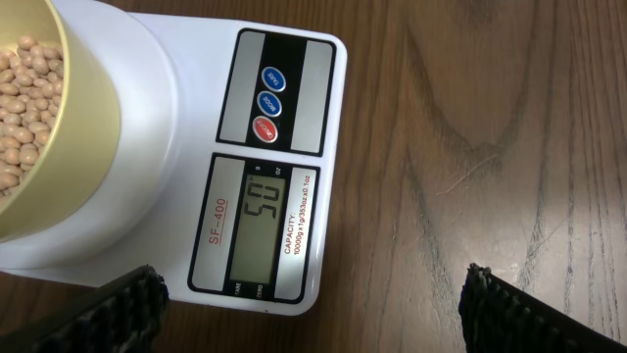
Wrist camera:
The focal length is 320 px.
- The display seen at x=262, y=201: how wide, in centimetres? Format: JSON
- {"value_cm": 2.0}
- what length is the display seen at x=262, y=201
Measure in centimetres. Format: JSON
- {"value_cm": 5.1}
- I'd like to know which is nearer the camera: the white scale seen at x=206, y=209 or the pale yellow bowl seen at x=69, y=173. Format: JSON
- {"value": "pale yellow bowl"}
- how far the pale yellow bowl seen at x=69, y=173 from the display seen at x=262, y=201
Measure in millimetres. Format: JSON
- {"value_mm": 79}
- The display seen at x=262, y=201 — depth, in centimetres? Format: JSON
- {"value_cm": 16.0}
